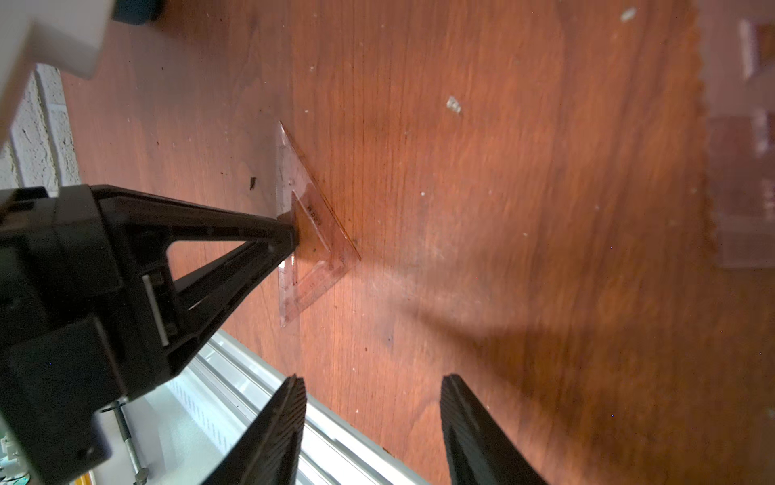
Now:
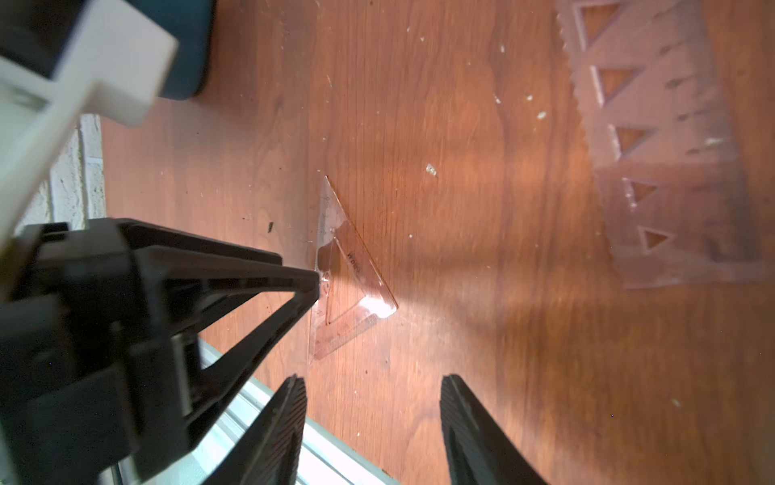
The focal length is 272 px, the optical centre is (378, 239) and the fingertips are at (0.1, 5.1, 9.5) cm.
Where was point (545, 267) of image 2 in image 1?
[606, 236]
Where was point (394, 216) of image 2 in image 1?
[402, 168]
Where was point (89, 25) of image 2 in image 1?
out of view
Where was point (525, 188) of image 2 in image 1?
[588, 129]
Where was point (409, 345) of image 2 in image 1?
[416, 322]
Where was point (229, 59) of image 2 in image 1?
out of view
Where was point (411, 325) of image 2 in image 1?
[419, 300]
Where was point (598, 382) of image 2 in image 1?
[662, 380]
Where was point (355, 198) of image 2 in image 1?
[353, 146]
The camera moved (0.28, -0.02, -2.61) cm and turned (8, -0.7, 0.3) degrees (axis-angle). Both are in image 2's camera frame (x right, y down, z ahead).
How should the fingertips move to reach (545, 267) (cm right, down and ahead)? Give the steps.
Match in image 1: (606, 236)
Lens distortion: small
Without the rotation = (606, 236) rotated by (-8, 0.7, -0.3) degrees = (614, 273)
Disparity in x = 614 - 545 = 69 px
Pixels from centre = 614 - 378 = 236 px
Depth = (focal length × move right - pixels from centre × move ahead) / disparity = (272 × 0.28 - 236 × (-2.61)) / 69 = (76.16 - (-615.96)) / 69 = 692.12 / 69 = 10.0 cm
Right of the camera = (x - centre x) × depth / focal length = (545 - 378) × 10.0 / 272 = 6.1 cm
Down from the camera = (y - centre y) × depth / focal length = (267 - 239) × 10.0 / 272 = 1.0 cm
From the fingertips = (right, down, depth) - fingertips = (6.1, 1.0, 10.0) - (0.1, 5.1, 9.5) = (6.0, -4.1, 0.5) cm
Between the fingers? no
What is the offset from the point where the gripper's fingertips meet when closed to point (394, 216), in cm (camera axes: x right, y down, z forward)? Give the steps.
Match in image 1: (402, 168)
Lens distortion: small
Without the rotation = (402, 168) rotated by (-8, 0.7, -0.3) degrees = (404, 207)
Disparity in x = 404 - 394 = 10 px
Pixels from centre = 404 - 378 = 26 px
Depth = (focal length × move right - pixels from centre × move ahead) / disparity = (272 × 0.28 - 26 × (-2.61)) / 10 = (76.16 - (-67.86)) / 10 = 144.02 / 10 = 14.4 cm
Right of the camera = (x - centre x) × depth / focal length = (394 - 378) × 14.4 / 272 = 0.8 cm
Down from the camera = (y - centre y) × depth / focal length = (216 - 239) × 14.4 / 272 = -1.2 cm
From the fingertips = (right, down, depth) - fingertips = (0.8, -1.2, 14.4) - (0.1, 5.1, 9.5) = (0.7, -6.3, 4.9) cm
Between the fingers? no
